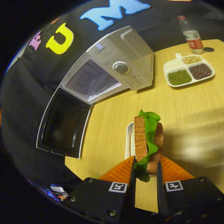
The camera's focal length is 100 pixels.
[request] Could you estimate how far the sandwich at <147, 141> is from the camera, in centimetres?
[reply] Looks like 11.7cm.
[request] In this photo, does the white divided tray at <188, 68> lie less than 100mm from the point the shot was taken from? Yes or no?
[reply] no
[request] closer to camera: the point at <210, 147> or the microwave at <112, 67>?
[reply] The point at <210, 147>.
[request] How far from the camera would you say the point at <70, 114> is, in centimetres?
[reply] That's 50.0cm.
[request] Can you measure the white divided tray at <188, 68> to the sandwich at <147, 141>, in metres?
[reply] Just about 0.307m.
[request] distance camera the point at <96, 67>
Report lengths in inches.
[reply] Maybe 13.4in.
